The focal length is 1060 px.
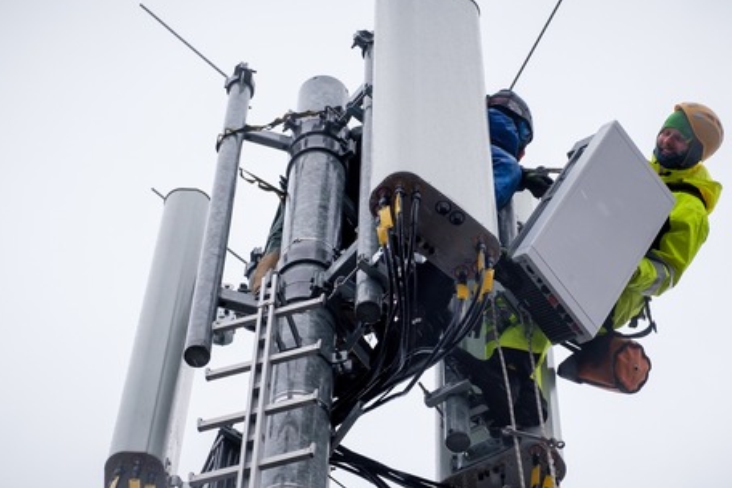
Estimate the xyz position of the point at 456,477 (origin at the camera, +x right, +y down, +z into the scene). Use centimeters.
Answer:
(52, 134, 604)

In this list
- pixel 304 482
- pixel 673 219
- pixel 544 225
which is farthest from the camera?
pixel 673 219

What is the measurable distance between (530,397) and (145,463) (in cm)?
219

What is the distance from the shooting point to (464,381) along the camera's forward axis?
600cm

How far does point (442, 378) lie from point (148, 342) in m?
1.74

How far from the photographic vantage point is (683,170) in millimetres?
6992

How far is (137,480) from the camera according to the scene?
5.43 meters

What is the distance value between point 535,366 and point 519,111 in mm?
1580

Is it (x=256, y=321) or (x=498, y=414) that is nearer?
(x=256, y=321)

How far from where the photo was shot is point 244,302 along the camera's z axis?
5155 mm

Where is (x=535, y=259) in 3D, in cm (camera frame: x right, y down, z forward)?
(85, 8, 526)

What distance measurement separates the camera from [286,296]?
5171 millimetres

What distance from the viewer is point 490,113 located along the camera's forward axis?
21.0 ft

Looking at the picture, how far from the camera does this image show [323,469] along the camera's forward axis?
4.50 metres

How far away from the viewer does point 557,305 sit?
5398 mm

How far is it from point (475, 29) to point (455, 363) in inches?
75.2

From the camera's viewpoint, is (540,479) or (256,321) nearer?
(256,321)

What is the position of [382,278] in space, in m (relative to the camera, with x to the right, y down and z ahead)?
(0.08, 0.16, 4.78)

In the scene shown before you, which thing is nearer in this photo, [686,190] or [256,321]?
[256,321]

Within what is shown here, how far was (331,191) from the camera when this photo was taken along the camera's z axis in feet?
18.5

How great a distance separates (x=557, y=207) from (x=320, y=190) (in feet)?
4.11

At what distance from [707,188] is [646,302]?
994 millimetres

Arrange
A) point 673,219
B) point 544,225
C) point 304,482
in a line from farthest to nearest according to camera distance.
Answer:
point 673,219 > point 544,225 > point 304,482
